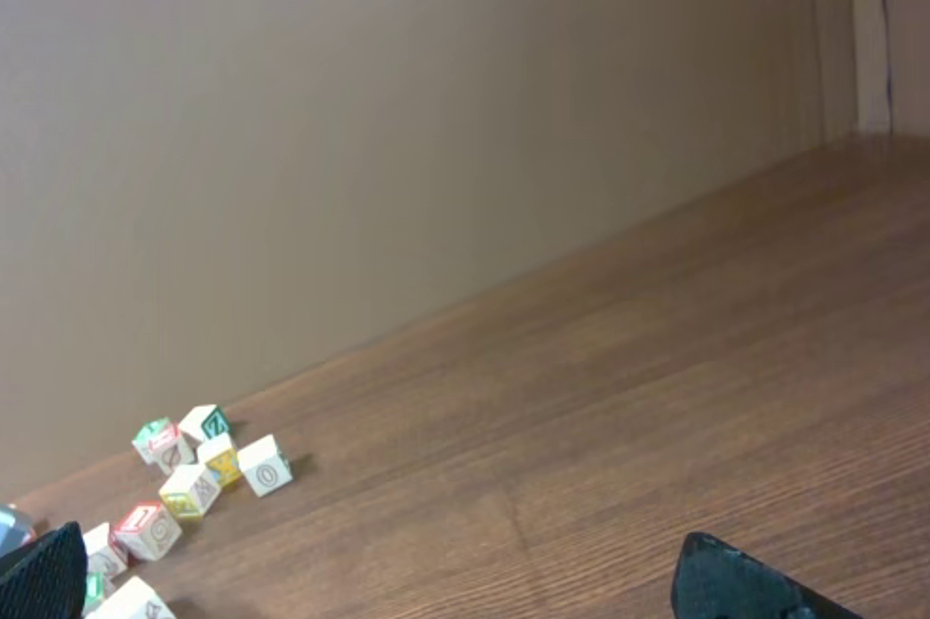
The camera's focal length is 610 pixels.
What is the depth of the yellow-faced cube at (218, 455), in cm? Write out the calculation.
True size ~ 4.1 cm
Edge pixels: (209, 439), (234, 481)
Size in pixels = sqrt((234 - 209)**2 + (481 - 439)**2) = 49 px
Depth = focal length * true size / size in pixels = 610 * 4.1 / 49 = 51.0 cm
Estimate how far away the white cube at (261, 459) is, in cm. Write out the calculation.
True size ~ 3.9 cm
Edge pixels: (253, 443), (275, 488)
Size in pixels = sqrt((275 - 253)**2 + (488 - 443)**2) = 50 px
Depth = focal length * true size / size in pixels = 610 * 3.9 / 50 = 47.6 cm
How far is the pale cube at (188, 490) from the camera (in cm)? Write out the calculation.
True size ~ 3.9 cm
Edge pixels: (170, 476), (208, 506)
Size in pixels = sqrt((208 - 170)**2 + (506 - 476)**2) = 48 px
Depth = focal length * true size / size in pixels = 610 * 3.9 / 48 = 49.6 cm
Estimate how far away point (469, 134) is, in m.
0.573
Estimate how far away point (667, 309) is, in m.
0.463
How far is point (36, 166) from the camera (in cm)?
54.6
